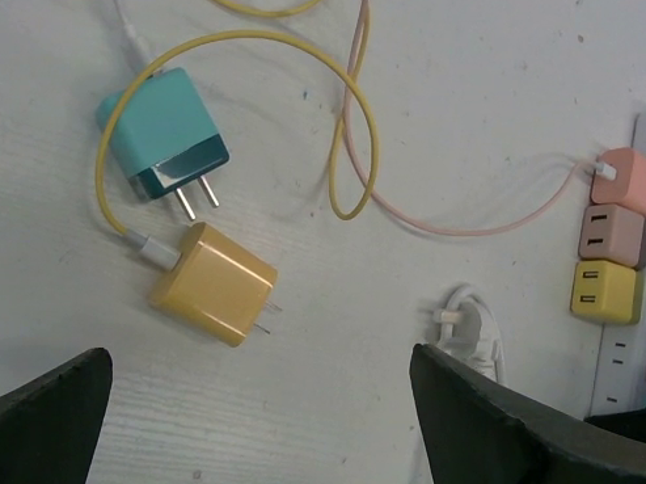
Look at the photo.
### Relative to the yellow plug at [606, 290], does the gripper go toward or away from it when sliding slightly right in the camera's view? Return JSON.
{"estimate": "toward"}

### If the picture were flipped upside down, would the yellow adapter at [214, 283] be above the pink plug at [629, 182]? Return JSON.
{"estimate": "yes"}

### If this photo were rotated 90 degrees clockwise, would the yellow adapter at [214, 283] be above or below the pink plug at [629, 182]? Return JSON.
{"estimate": "above"}

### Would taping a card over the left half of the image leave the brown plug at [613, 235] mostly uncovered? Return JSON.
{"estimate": "yes"}

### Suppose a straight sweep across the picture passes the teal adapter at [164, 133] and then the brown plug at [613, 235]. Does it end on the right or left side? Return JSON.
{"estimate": "right"}

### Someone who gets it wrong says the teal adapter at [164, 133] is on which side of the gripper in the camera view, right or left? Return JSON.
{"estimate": "right"}

